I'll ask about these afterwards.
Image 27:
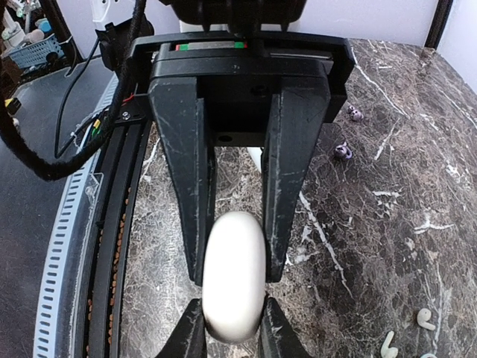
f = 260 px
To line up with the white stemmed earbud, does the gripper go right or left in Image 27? right
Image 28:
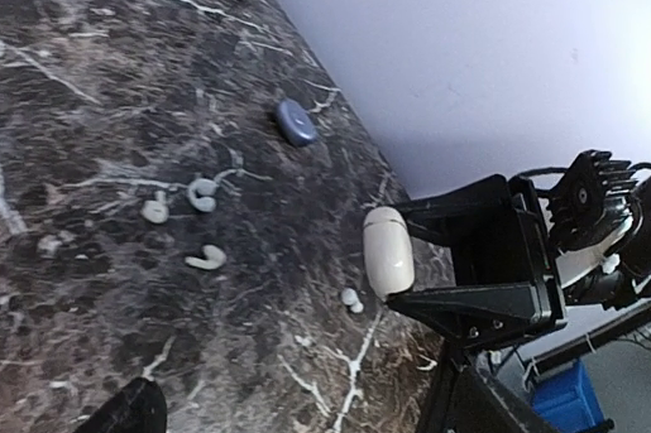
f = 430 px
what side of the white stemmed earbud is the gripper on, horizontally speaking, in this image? right
